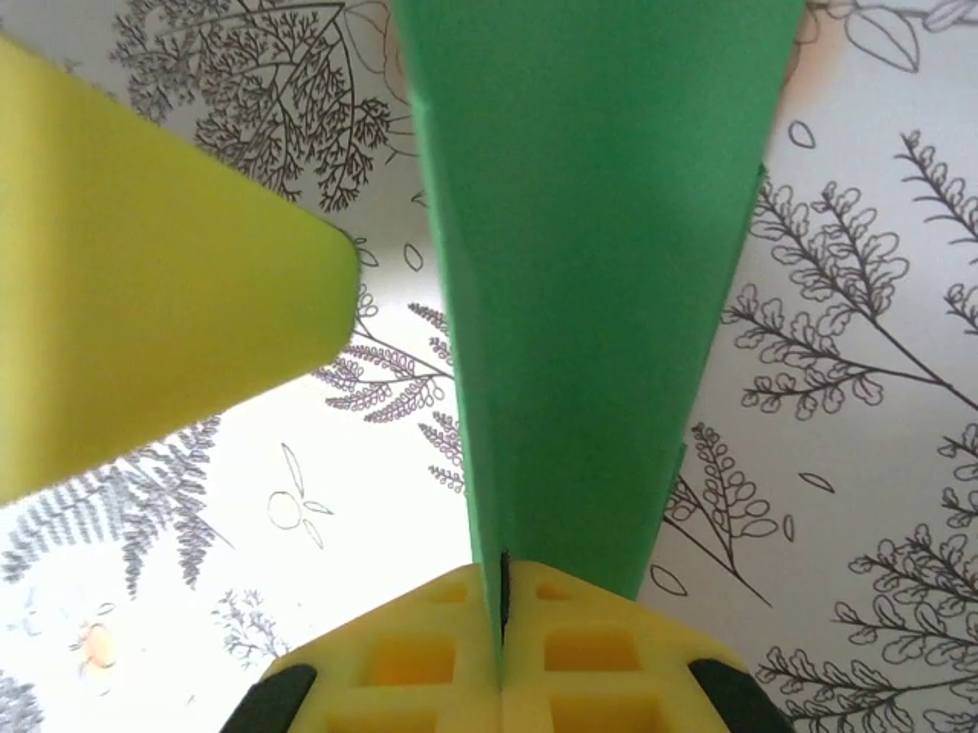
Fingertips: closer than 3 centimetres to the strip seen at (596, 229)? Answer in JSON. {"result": false}
